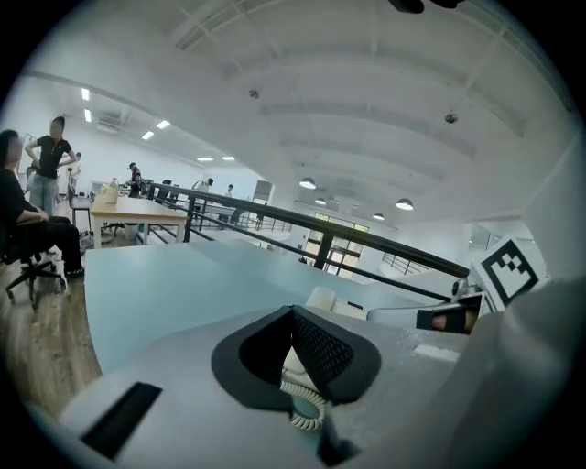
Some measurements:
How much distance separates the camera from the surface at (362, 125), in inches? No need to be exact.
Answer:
102
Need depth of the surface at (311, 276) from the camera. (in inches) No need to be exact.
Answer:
25
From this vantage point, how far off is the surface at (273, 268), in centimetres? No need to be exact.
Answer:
61
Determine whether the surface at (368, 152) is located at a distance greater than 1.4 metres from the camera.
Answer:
Yep.
